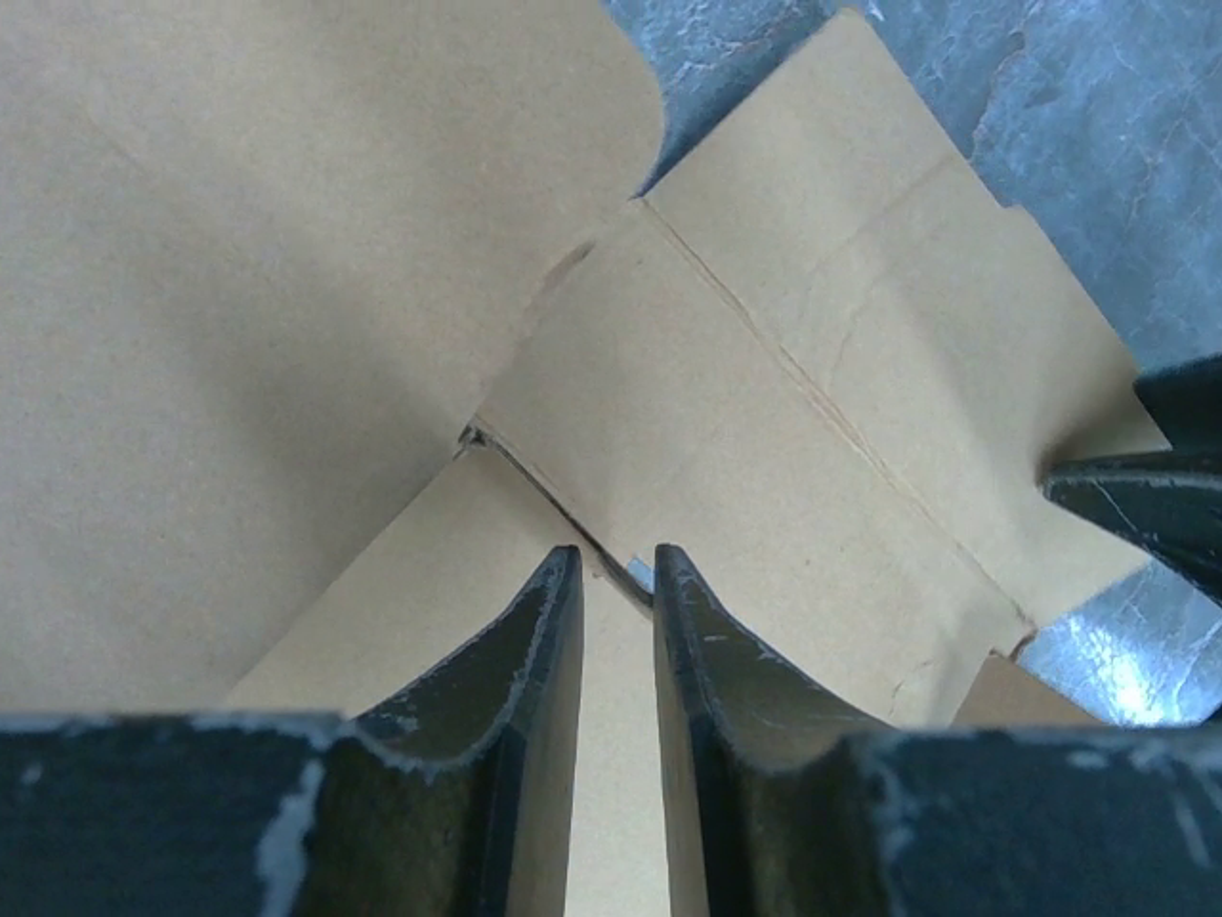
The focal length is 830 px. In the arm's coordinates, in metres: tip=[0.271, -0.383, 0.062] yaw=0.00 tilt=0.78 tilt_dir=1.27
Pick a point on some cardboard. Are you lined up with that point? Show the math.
Cardboard: at (795, 392)
Where the gripper would land, going straight down: (556, 508)
Gap right in the picture ≈ 0.063 m
Gap up in the picture ≈ 0.026 m
Picture right, in the arm's axes = (cos(yaw), sin(yaw)) = (cos(0.00), sin(0.00)) = (1.000, 0.000)
Picture up, in the arm's axes = (-sin(yaw), cos(yaw)) = (0.000, 1.000)
Move = gap right × picture right + gap up × picture up = 0.063 × (1.000, 0.000) + 0.026 × (0.000, 1.000) = (0.063, 0.026) m
Goal = tip + move = (0.271, -0.383) + (0.063, 0.026) = (0.334, -0.357) m
Length of the move = √(0.063² + 0.026²) = 0.068 m
Lined up (within 0.02 m)? 0.068 ≥ 0.02, so no
